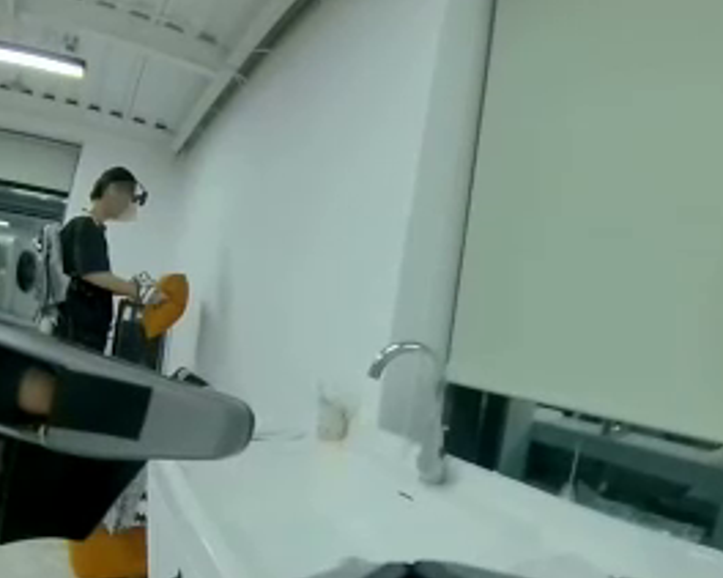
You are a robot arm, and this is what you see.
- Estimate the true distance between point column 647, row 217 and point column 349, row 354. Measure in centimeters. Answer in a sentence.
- Point column 647, row 217 and point column 349, row 354 sit about 77.6 cm from each other.
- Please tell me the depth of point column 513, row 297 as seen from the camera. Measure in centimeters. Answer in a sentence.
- Seen from the camera, point column 513, row 297 lies at a depth of 90.7 cm.
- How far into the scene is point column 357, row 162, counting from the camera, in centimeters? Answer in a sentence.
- Point column 357, row 162 is at a depth of 126.5 cm.
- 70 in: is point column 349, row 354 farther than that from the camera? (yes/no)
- no
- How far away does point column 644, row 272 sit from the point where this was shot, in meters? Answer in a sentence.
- Point column 644, row 272 is at a depth of 0.666 m.
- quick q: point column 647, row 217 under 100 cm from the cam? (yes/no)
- yes
